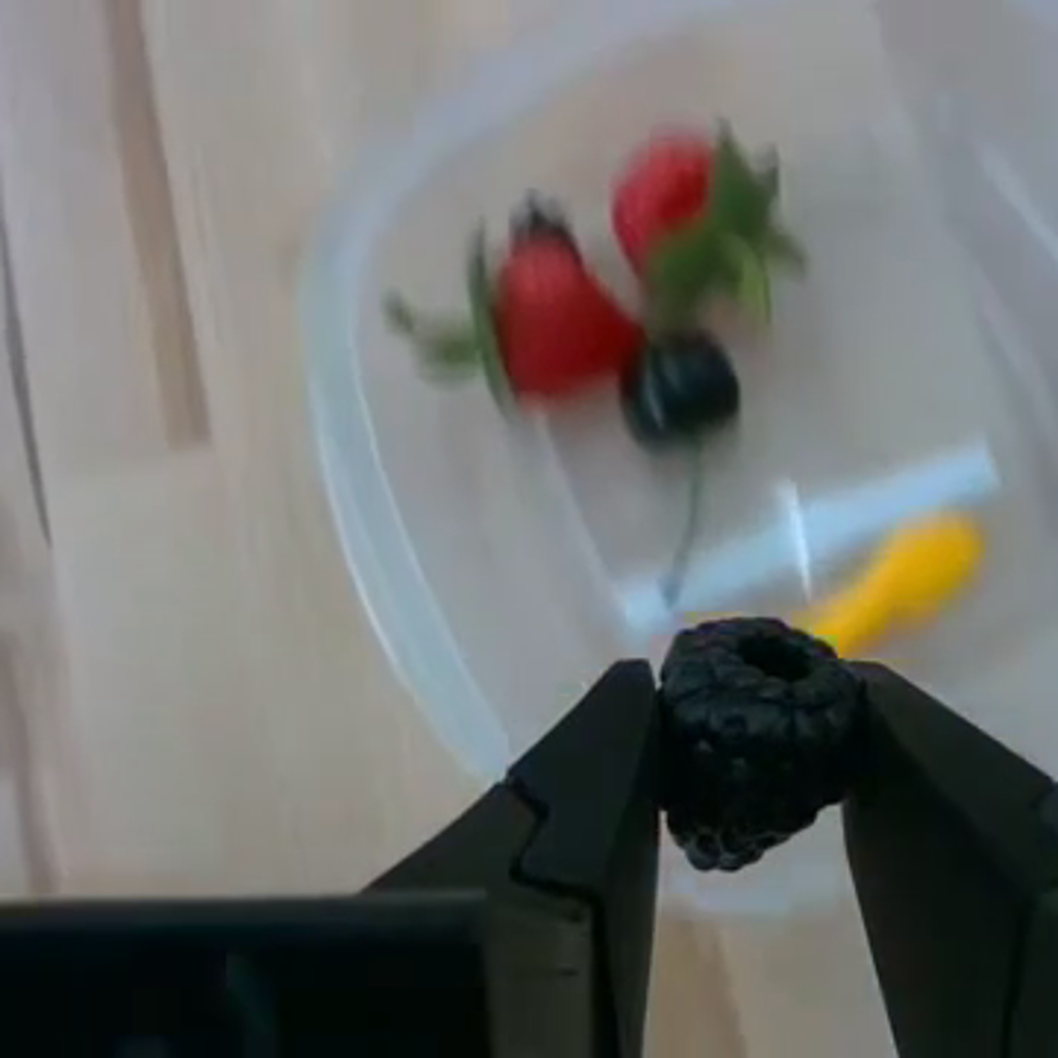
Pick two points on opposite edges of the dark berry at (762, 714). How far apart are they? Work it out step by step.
Real size ≈ 2.5 cm
Edge pixels: (760, 617), (766, 852)
Size in the image = √((766 - 760)² + (852 - 617)²) = 235 px
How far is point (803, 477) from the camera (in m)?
0.212
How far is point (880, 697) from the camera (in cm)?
9.4
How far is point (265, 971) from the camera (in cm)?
3.5
